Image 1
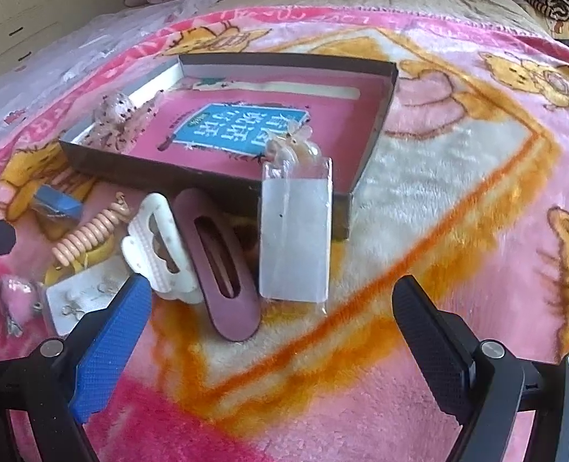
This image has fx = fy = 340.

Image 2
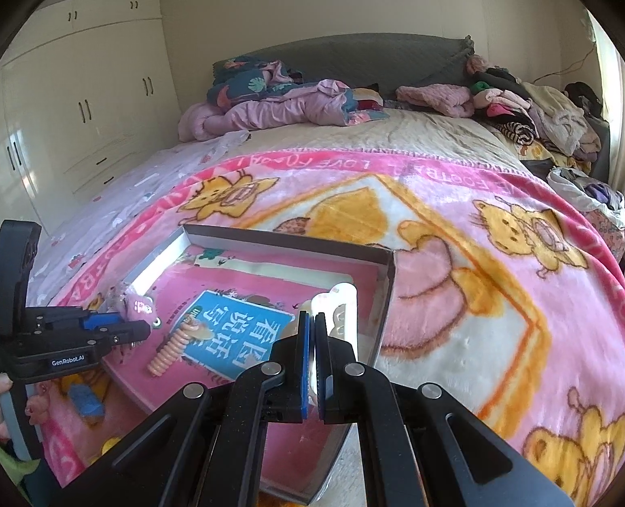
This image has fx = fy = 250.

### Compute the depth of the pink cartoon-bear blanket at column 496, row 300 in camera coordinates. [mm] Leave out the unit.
206

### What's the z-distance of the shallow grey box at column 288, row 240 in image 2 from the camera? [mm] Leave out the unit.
282

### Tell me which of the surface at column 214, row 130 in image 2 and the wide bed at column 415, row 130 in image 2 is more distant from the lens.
surface at column 214, row 130 in image 2

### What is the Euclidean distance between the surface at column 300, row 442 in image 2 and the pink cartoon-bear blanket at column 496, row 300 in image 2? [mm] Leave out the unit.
229

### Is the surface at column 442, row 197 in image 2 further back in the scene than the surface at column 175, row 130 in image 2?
no

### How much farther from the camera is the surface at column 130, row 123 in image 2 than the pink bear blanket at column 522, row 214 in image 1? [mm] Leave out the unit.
1481

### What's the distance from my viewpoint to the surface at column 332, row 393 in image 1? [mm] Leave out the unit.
157

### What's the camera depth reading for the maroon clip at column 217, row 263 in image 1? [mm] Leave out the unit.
200

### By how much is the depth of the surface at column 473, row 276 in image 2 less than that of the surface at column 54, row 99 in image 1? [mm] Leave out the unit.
246

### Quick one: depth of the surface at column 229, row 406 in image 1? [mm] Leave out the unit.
159

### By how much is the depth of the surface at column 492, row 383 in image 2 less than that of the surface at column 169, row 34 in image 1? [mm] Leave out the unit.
467

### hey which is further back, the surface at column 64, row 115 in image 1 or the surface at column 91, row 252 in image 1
surface at column 64, row 115 in image 1

